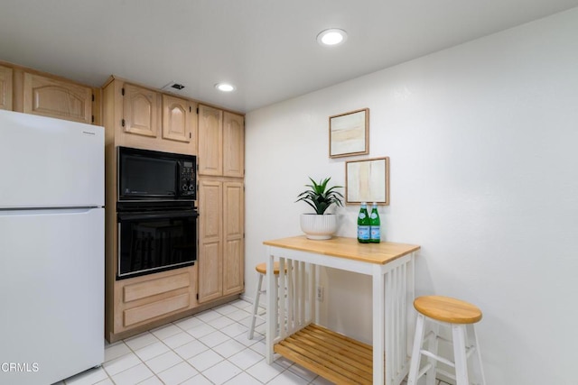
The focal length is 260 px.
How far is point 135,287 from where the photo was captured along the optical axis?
2.28 metres

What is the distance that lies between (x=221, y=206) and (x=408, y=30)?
7.56 feet

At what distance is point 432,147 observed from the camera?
1.86 meters

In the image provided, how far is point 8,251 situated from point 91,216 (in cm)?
45

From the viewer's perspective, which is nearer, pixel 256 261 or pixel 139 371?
pixel 139 371

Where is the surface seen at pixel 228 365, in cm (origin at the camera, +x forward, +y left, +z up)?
(197, 45, -129)

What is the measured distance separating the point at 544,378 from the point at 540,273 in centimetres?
57

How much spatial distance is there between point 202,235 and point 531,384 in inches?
105

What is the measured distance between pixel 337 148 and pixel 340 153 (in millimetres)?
57

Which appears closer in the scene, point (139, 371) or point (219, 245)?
point (139, 371)

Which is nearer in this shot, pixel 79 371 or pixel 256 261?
pixel 79 371

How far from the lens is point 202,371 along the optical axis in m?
1.89

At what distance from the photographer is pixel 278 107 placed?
2.84 m

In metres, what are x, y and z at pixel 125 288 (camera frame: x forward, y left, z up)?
(2.22, 1.38, -0.81)

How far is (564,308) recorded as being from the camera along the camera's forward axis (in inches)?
55.5

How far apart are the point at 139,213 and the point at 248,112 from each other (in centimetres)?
165

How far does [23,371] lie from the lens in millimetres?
1606

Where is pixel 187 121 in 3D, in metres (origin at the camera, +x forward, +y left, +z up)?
(2.68, 1.03, 0.72)

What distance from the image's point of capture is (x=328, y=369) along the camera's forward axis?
1.71 metres

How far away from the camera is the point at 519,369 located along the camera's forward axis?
1519 mm

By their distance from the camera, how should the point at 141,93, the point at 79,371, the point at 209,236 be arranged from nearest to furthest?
the point at 79,371, the point at 141,93, the point at 209,236

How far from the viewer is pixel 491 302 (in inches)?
63.5

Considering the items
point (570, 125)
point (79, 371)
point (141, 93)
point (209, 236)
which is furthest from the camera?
point (209, 236)
